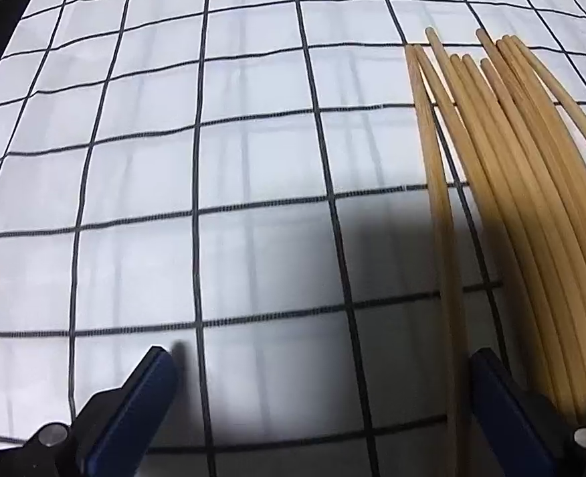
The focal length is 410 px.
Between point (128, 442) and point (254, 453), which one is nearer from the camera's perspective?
point (128, 442)

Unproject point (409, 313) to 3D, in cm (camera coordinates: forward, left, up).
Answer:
(12.3, -3.6, -2.3)

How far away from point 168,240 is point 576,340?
0.476 ft

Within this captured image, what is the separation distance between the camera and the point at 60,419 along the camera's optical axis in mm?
112

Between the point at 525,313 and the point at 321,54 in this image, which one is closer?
the point at 525,313

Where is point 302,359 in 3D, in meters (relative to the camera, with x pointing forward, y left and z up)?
(0.119, -0.002, -0.036)

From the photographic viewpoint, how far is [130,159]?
0.152 m

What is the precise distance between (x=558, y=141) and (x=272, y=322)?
0.450ft

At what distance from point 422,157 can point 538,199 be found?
0.158 feet

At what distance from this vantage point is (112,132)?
0.158 m

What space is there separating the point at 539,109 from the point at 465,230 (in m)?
0.075

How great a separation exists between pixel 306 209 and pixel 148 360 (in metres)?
0.072

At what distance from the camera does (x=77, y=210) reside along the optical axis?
144 millimetres

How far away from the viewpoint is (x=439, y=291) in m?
0.125

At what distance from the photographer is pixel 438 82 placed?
159 millimetres

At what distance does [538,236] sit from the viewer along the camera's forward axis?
12.8 cm

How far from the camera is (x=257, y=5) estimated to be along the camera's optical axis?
7.38 inches

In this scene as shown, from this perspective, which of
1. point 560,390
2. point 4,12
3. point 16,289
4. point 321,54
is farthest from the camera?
point 4,12

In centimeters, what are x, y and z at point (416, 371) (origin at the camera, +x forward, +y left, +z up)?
(11.5, -3.7, -4.0)

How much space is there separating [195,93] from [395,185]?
92 mm

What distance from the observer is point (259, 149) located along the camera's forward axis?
0.151 m

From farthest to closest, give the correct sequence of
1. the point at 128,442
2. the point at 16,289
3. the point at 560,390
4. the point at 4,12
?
the point at 4,12 → the point at 16,289 → the point at 560,390 → the point at 128,442

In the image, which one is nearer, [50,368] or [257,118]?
[50,368]
